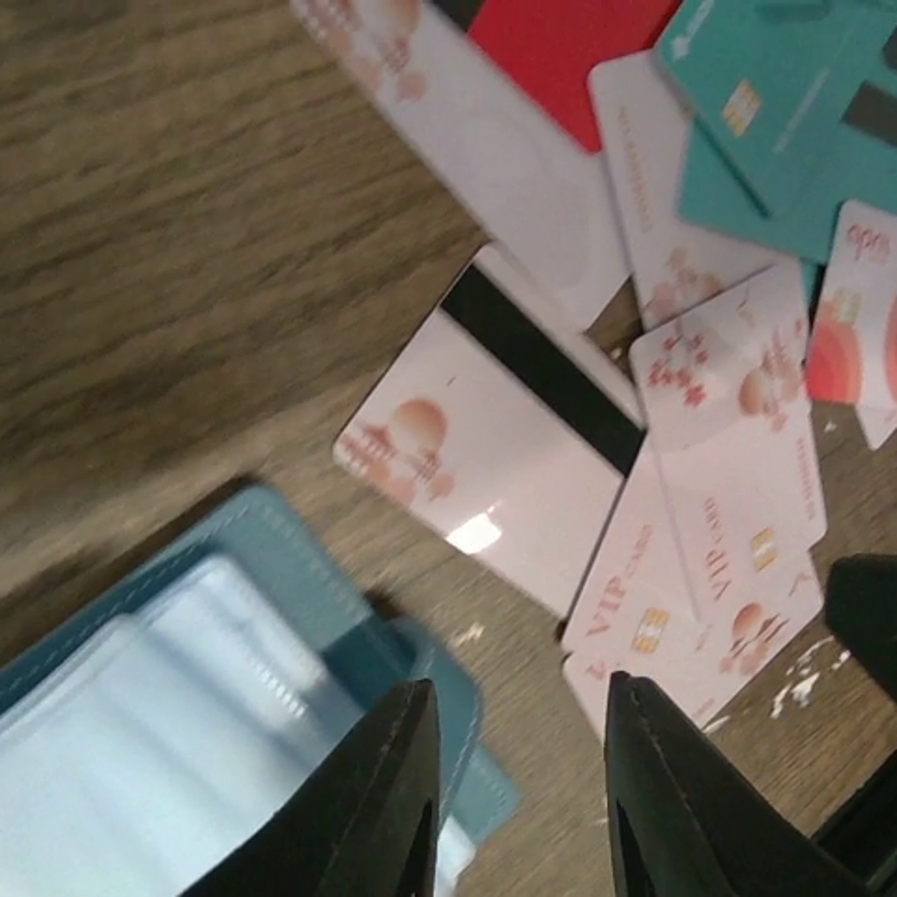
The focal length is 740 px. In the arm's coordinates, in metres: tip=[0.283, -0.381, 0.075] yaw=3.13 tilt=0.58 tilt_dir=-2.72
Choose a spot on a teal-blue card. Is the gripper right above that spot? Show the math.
Teal-blue card: pixel (767, 73)
Spot straight below the gripper: (361, 569)
Error right in the picture ≈ 0.104 m
Error up in the picture ≈ 0.107 m
Picture right, in the arm's axes = (cos(yaw), sin(yaw)) = (cos(3.13), sin(3.13)) = (-1.000, 0.012)
Picture up, in the arm's axes = (-sin(yaw), cos(yaw)) = (-0.012, -1.000)
Move = error right · picture right + error up · picture up = 0.104 · (-1.000, 0.012) + 0.107 · (-0.012, -1.000) = (-0.105, -0.106) m
New position = tip + move = (0.283, -0.381) + (-0.105, -0.106) = (0.178, -0.487) m
Distance to move = √((-0.105)² + (-0.106)²) = 0.149 m
Lined up (within 0.02 m)? 0.149 ≥ 0.02, so no
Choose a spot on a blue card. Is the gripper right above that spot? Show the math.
Blue card: pixel (892, 157)
Spot straight below the gripper: (361, 569)
Error right in the picture ≈ 0.157 m
Error up in the picture ≈ 0.093 m
Picture right, in the arm's axes = (cos(yaw), sin(yaw)) = (cos(3.13), sin(3.13)) = (-1.000, 0.012)
Picture up, in the arm's axes = (-sin(yaw), cos(yaw)) = (-0.012, -1.000)
Move = error right · picture right + error up · picture up = 0.157 · (-1.000, 0.012) + 0.093 · (-0.012, -1.000) = (-0.158, -0.091) m
New position = tip + move = (0.283, -0.381) + (-0.158, -0.091) = (0.125, -0.472) m
Distance to move = √((-0.158)² + (-0.091)²) = 0.182 m
Lined up (within 0.02 m)? 0.182 ≥ 0.02, so no
